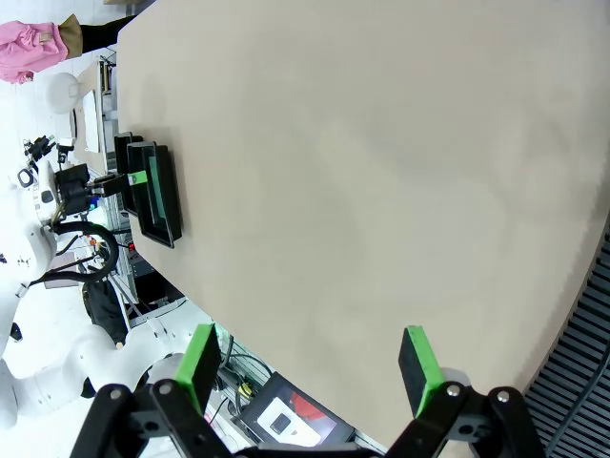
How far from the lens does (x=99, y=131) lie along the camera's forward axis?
143.3cm

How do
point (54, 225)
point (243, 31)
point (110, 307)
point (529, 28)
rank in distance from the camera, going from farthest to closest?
1. point (110, 307)
2. point (54, 225)
3. point (243, 31)
4. point (529, 28)

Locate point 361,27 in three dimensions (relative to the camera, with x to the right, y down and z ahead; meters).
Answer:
(0.048, -0.179, 0.248)

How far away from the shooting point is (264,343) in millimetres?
497

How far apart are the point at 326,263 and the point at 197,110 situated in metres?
0.30

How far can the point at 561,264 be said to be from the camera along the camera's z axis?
0.623 feet

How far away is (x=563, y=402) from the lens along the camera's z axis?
184 mm

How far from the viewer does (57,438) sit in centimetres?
182.2

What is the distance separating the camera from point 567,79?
15.4 centimetres

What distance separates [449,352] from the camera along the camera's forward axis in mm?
275

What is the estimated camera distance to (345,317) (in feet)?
1.17

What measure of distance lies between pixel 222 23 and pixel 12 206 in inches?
18.97

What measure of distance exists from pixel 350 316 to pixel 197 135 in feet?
1.10

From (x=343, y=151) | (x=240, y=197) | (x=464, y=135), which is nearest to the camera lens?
(x=464, y=135)

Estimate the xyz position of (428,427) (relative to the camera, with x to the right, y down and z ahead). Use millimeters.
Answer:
(32, 49, 74)

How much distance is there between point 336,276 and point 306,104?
177mm

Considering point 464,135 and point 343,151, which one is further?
point 343,151

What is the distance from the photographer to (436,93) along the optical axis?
22.5 centimetres

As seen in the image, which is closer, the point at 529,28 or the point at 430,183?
the point at 529,28

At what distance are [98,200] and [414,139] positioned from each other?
196.0 cm

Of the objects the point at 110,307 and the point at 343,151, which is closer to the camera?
the point at 343,151

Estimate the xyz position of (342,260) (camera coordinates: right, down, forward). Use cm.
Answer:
(3.7, 2.3, 34.0)

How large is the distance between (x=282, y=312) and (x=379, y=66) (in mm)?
316
